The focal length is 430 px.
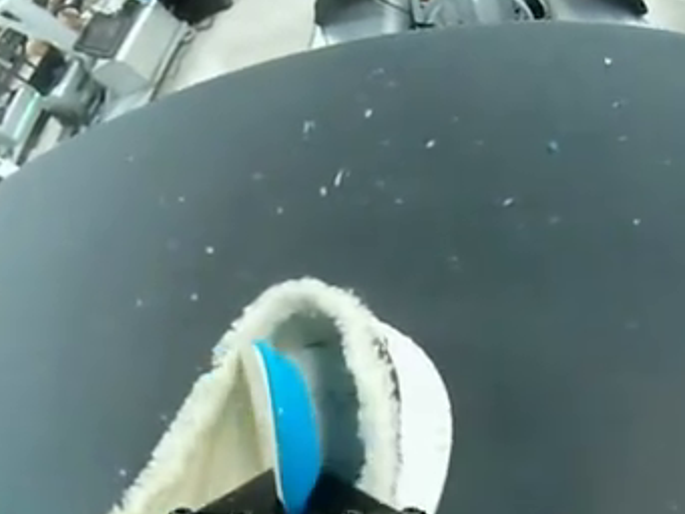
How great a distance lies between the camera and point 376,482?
0.313 ft

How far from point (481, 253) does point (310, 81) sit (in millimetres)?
139

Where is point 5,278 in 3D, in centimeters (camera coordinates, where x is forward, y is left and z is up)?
(32.2, 32.9, -0.7)

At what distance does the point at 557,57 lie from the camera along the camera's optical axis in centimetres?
17.2

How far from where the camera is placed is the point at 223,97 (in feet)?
0.837

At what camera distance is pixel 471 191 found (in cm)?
16.5

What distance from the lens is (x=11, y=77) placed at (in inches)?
101.45

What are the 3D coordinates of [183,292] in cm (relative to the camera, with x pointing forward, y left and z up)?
(20.5, 8.0, -1.7)

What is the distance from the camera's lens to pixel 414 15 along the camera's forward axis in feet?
2.599

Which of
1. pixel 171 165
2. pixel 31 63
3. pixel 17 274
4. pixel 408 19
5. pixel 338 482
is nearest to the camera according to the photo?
pixel 338 482

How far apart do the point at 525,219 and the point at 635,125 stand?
7.4cm

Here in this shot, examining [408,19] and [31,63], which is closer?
[408,19]

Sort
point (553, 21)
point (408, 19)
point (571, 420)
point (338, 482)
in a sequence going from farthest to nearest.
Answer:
point (408, 19) > point (553, 21) > point (571, 420) > point (338, 482)

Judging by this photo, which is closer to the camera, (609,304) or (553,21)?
(609,304)

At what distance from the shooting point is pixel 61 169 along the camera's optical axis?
1.101ft

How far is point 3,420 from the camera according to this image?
0.250 meters

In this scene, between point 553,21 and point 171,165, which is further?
point 171,165

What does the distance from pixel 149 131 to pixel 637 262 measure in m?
0.303

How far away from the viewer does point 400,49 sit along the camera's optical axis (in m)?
0.210

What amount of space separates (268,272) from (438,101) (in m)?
0.113

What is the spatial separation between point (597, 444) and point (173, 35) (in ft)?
7.244

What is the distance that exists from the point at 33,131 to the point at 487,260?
3.322 m

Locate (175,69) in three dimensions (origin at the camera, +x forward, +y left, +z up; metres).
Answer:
(1.778, 0.754, 0.925)
